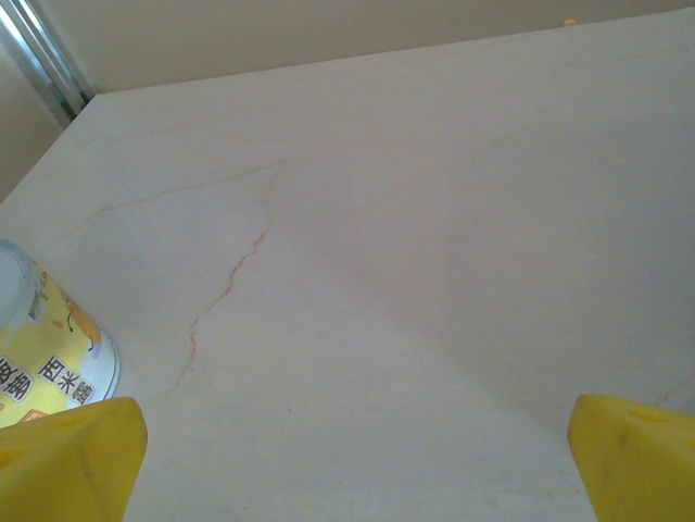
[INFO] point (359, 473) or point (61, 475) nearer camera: point (61, 475)
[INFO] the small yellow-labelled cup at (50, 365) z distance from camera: 0.156 m
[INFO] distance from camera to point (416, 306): 0.192 m
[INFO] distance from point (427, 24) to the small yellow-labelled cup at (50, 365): 0.399 m
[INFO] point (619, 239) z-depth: 0.201 m
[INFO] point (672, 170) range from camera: 0.228 m
